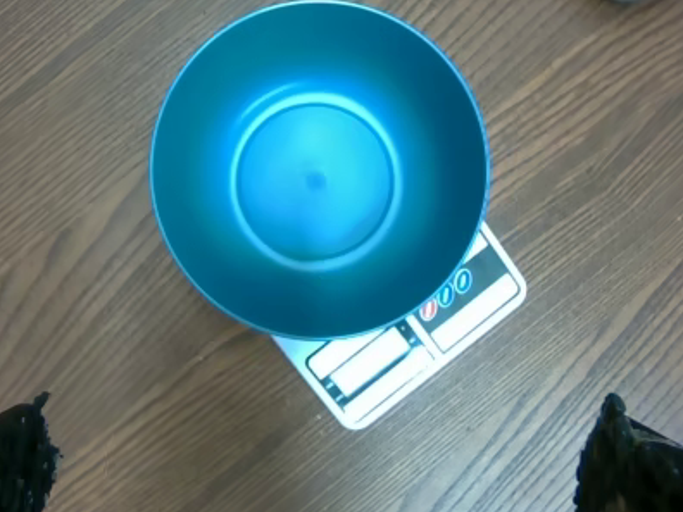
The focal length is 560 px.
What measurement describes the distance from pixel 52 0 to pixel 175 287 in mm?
205

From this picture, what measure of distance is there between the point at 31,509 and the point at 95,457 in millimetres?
311

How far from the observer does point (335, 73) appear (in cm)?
31.8

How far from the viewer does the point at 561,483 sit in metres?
0.397

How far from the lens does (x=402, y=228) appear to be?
33.2 centimetres

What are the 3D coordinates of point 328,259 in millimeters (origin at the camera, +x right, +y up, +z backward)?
(-8, -2, -341)

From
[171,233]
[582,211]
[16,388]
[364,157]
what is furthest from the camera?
[582,211]

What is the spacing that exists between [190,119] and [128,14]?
5.19 inches

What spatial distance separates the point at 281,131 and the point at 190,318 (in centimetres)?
13.7

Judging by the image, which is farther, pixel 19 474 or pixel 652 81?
pixel 652 81

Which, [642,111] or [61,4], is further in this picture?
[642,111]

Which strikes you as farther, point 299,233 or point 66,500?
point 66,500

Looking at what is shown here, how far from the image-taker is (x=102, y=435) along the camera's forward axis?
0.366 metres

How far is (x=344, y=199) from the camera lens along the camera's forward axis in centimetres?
34.0

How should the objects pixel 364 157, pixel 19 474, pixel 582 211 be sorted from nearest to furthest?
1. pixel 19 474
2. pixel 364 157
3. pixel 582 211

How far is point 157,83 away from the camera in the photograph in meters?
0.363

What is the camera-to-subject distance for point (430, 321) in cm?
36.7

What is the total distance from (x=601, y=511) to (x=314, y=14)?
0.249 metres

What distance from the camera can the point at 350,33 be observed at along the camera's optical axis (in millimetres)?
287

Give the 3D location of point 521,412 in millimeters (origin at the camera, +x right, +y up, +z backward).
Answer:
(124, -108, -393)

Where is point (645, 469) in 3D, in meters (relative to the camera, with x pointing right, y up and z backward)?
(0.044, -0.031, -0.082)

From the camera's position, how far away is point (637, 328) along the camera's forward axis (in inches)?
15.70

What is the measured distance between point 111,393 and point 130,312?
0.055m
